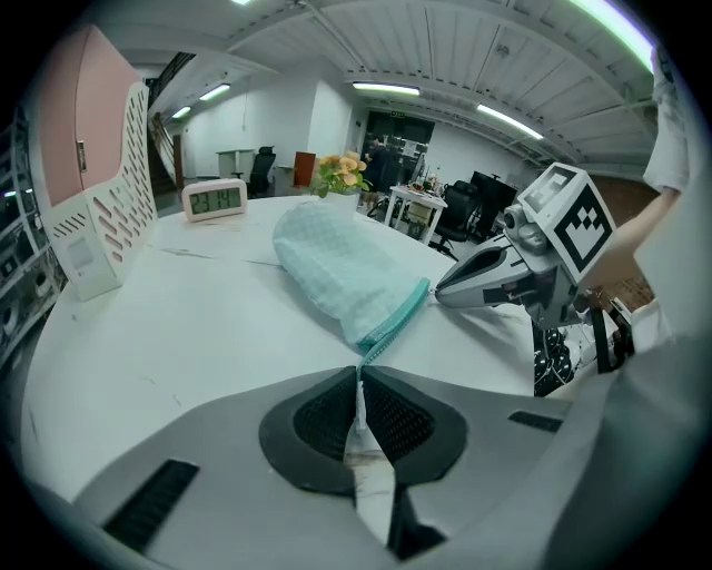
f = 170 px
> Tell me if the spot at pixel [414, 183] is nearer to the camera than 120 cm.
No
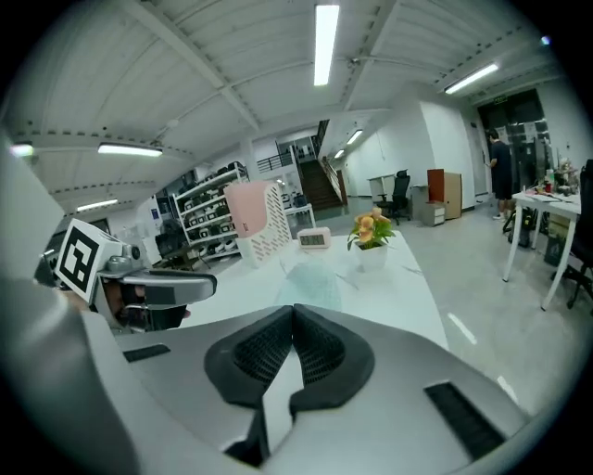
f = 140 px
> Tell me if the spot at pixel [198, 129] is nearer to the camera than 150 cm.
No
